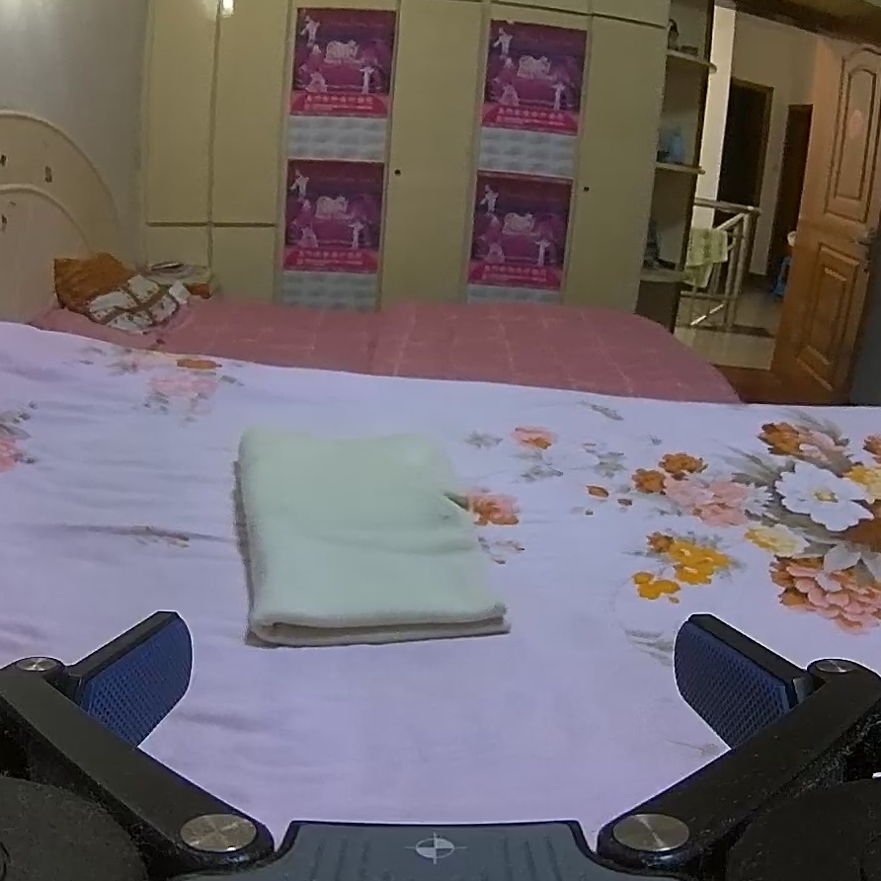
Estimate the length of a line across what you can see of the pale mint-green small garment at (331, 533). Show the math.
True size ≈ 18.6 cm
Edge pixels: (247, 540), (472, 523)
Size in pixels = sqrt((472 - 247)^2 + (540 - 523)^2) = 226 px
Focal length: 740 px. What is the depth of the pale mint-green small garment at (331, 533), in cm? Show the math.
Depth = focal length * true size / size in pixels = 740 * 18.6 / 226 = 60.9 cm
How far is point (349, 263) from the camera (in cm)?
290.3
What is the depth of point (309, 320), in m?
2.33
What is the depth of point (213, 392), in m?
0.85
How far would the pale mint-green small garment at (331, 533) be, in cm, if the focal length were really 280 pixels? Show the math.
Depth = focal length * true size / size in pixels = 280 * 18.6 / 226 = 23.0 cm
